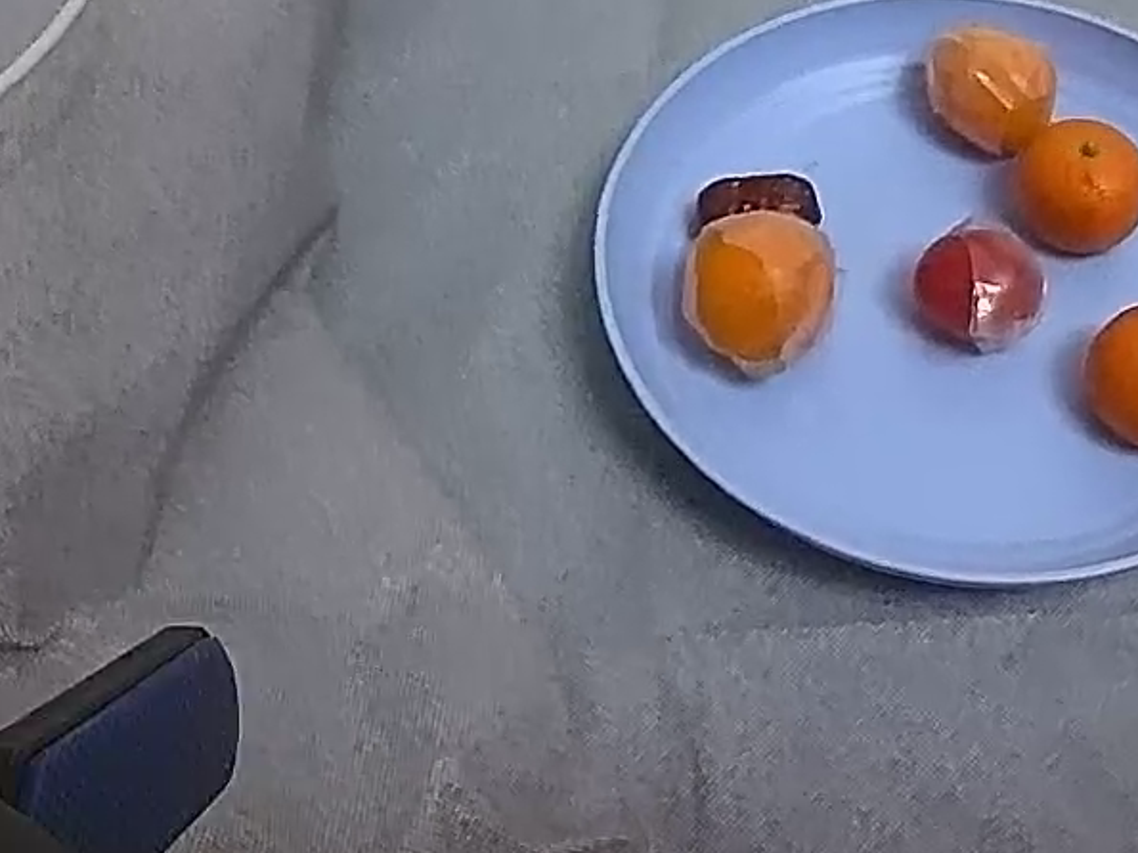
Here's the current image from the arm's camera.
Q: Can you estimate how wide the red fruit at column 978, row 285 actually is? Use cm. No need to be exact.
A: 3cm.
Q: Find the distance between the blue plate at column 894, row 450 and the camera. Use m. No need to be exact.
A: 0.35m.
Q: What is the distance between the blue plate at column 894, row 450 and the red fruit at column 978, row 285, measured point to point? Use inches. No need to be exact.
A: 2in.
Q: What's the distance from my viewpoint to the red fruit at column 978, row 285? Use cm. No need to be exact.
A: 35cm.
